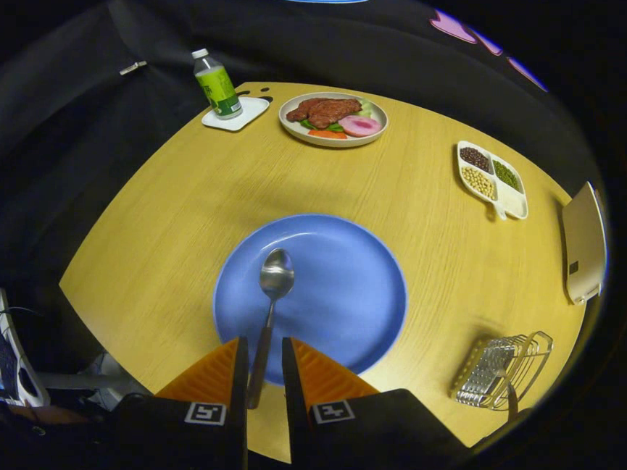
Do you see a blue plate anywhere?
yes
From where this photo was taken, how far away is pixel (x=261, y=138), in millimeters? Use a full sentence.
From the lens, pixel (x=261, y=138) is about 416 millimetres away.
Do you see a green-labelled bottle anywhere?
yes
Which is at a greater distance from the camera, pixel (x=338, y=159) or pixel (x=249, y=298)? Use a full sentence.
In this photo, of pixel (x=338, y=159) and pixel (x=249, y=298), the more distant one is pixel (x=338, y=159).
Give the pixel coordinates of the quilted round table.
I can't spot any quilted round table.
